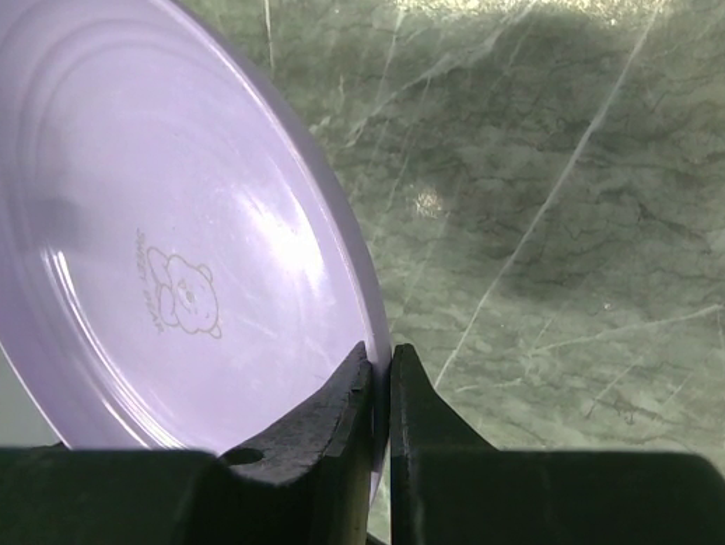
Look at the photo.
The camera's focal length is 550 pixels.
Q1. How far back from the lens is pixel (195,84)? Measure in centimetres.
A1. Depth: 15.0cm.

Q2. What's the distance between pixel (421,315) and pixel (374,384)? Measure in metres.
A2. Just about 0.205m.

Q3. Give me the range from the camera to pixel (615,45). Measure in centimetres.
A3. Looks like 20.9cm.

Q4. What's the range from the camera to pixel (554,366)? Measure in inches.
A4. Roughly 10.8in.

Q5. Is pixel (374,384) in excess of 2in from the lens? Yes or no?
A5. Yes.

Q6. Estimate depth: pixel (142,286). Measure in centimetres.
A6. Estimated at 20.9cm.

